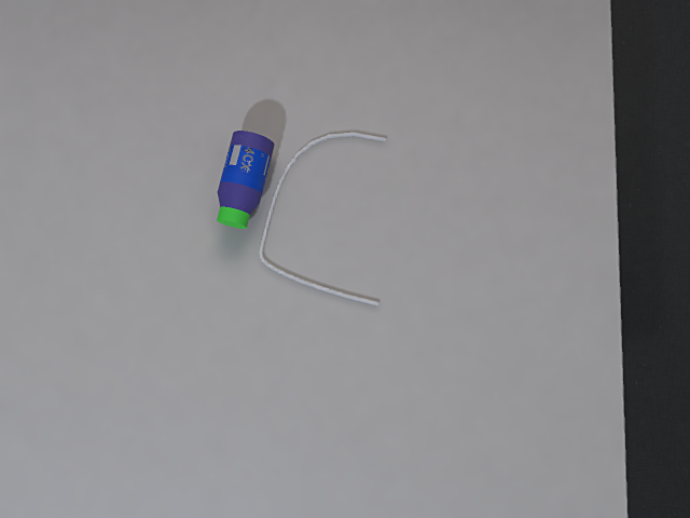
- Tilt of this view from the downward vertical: 9 deg
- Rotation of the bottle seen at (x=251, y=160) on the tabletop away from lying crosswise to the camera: 77 deg
